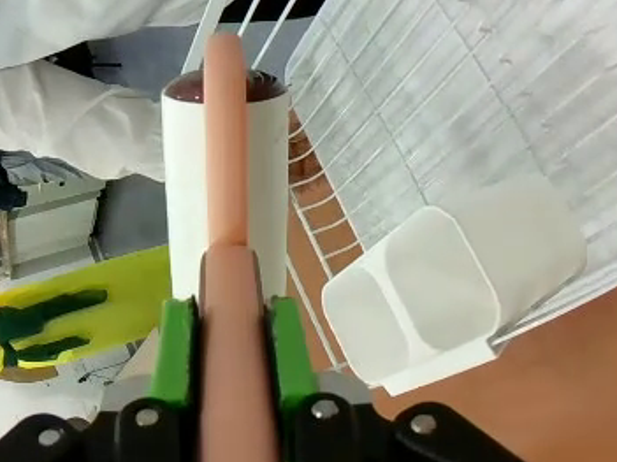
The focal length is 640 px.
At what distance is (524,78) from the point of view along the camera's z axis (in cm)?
41.7

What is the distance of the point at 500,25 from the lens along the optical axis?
16.51 inches

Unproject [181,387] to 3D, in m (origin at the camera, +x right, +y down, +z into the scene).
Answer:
(-0.024, 0.031, 0.121)

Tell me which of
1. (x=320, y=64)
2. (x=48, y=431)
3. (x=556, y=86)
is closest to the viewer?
(x=48, y=431)

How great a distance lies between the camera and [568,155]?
1.320 feet

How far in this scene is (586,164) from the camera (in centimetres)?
39.3

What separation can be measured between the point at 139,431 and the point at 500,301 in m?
0.223

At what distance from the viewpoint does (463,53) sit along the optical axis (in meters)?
0.460

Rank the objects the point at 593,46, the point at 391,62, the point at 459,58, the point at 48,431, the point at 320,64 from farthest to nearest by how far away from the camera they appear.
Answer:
the point at 320,64 > the point at 391,62 > the point at 459,58 > the point at 593,46 > the point at 48,431

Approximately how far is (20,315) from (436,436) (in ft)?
9.522

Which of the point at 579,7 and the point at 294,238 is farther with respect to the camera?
the point at 294,238

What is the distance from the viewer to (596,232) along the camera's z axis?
15.70 inches

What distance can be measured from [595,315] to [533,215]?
5.10 inches

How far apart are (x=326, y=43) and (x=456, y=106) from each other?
0.182 m

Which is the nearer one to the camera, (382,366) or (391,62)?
(382,366)

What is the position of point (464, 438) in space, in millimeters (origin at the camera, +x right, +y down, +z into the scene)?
(28, 37, 106)

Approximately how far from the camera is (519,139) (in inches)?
17.21

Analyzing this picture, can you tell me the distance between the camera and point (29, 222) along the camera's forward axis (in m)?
5.243

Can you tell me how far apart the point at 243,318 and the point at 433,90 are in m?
0.391

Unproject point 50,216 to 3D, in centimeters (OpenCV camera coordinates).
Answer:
(-228.8, -9.9, 535.7)

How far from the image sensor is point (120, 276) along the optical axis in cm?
291.6

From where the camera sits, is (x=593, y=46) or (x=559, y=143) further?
(x=559, y=143)

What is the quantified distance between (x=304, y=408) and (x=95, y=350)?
2987 millimetres
